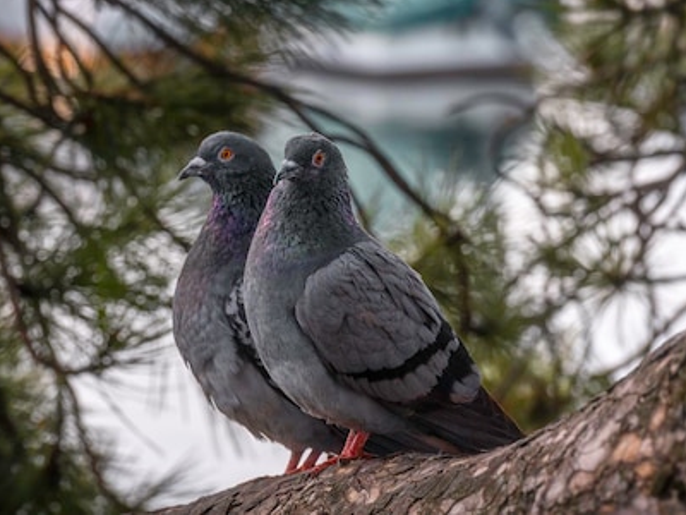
Estimate how far from the lens the pigeon near (222, 302) is. (in metres)
Answer: 1.51
Please identify which of the spot at (669, 217) and the spot at (316, 306) is nearest the camera.
Answer: spot at (316, 306)
How far apart, point to point, are the spot at (316, 306) and the pigeon near (222, 302)? (in metres)
Answer: 0.15
What is the distance between the spot at (232, 357) and the spot at (78, 270), measured point to point? (in metres)
Answer: 0.37
